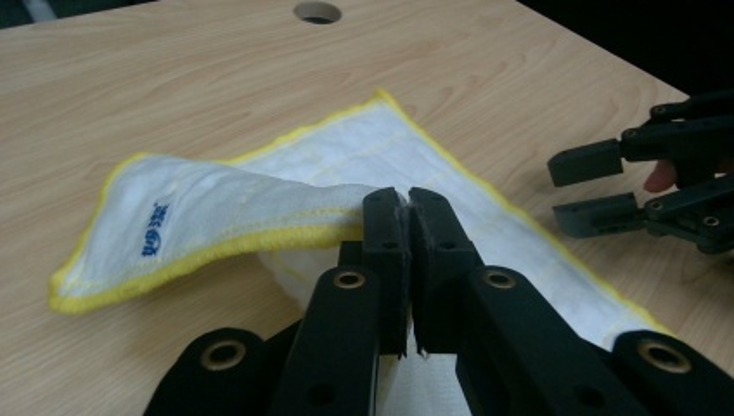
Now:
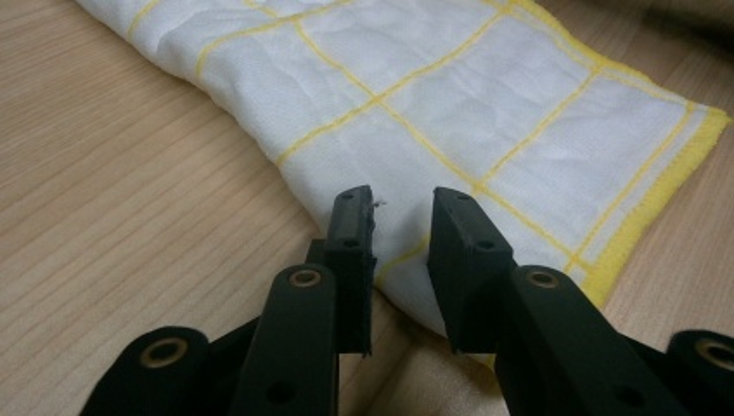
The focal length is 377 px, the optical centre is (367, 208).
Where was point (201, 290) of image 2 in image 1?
out of view
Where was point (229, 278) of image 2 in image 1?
out of view
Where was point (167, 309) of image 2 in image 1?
out of view
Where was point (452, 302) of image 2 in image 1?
on the gripper
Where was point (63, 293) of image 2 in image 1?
out of view
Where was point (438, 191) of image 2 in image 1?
on the gripper
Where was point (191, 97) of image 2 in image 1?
hidden
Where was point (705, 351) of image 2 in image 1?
on the gripper
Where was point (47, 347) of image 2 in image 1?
out of view
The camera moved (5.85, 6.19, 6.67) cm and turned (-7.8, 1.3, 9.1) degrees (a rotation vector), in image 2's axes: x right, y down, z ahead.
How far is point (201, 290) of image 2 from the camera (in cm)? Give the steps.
Match in image 1: out of view, so can't triangulate
Depth by eye ~ 10.6 cm
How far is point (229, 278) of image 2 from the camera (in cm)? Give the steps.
Match in image 1: out of view, so can't triangulate
Depth by eye ~ 10.8 cm
